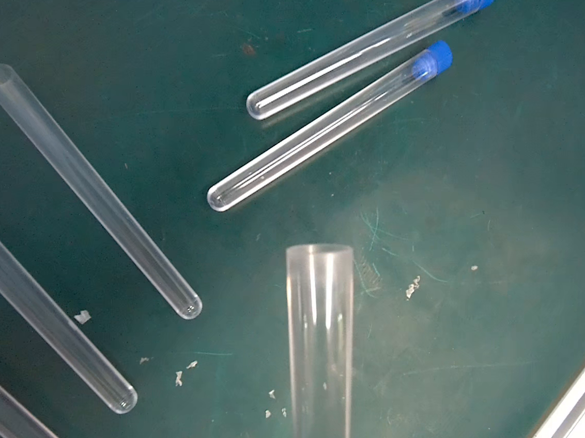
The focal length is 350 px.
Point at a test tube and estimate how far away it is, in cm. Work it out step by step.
Location: (306, 144)
Endpoints: (209, 205), (450, 51)
Size in the image = √((450 - 209)² + (205 - 51)²) = 286 px
Actual size ≈ 16.6 cm
Distance = focal length × actual size / size in the image = 350 × 16.6 / 286 = 20.3 cm
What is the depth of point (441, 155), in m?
0.214
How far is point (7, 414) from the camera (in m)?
0.183
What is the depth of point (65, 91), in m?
0.182
